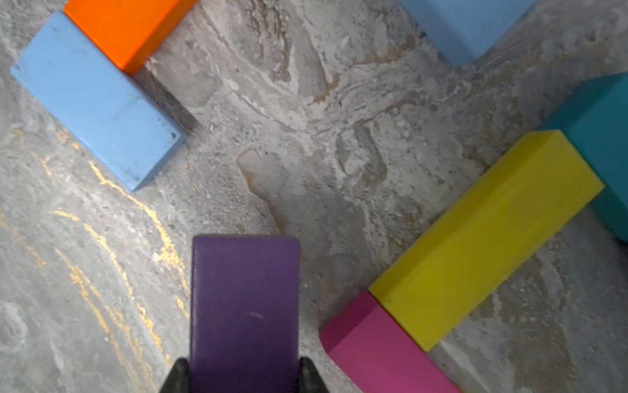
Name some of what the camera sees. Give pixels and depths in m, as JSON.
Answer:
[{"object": "light blue block", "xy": [99, 97], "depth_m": 0.103}, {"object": "long yellow block", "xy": [486, 236], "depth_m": 0.140}, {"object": "magenta block", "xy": [396, 381], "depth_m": 0.139}]

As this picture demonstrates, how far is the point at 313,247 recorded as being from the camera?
14.2 cm

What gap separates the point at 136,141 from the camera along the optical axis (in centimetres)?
10.8

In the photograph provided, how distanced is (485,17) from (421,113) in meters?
0.036

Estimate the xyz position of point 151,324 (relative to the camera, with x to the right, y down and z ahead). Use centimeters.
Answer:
(-7.2, 5.3, 13.0)

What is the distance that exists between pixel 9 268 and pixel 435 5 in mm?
196

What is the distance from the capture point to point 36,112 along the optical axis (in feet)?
0.363

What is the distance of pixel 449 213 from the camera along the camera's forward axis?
14.6 centimetres

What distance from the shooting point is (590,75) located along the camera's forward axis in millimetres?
159

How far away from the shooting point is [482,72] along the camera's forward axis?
0.149m

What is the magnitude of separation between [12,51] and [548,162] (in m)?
0.212

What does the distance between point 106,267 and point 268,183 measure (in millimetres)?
78

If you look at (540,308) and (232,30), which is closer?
(232,30)

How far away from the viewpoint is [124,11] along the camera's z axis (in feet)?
0.336

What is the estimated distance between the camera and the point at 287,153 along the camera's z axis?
0.442 feet

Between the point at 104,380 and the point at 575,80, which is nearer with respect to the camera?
the point at 104,380

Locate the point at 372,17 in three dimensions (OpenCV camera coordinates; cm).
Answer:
(2.2, -6.7, 13.6)
